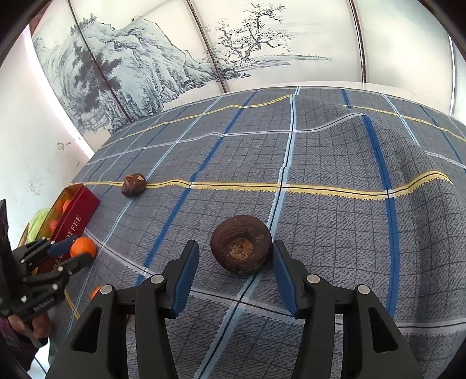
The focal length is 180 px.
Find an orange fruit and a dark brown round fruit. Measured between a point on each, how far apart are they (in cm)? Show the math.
Orange fruit: pixel (83, 245), depth ~ 16.6 cm
Dark brown round fruit: pixel (241, 241), depth ~ 11.1 cm
Offset across the image ~ 20.2 cm
Depth offset = 16.6 - 11.1 = 5.5 cm
Straight-line distance = sqrt(offset across the image**2 + depth offset**2) = sqrt(20.2**2 + 5.5**2) = 20.9 cm
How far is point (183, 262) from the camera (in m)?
0.093
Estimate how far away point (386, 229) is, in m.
0.103
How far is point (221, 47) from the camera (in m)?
0.440
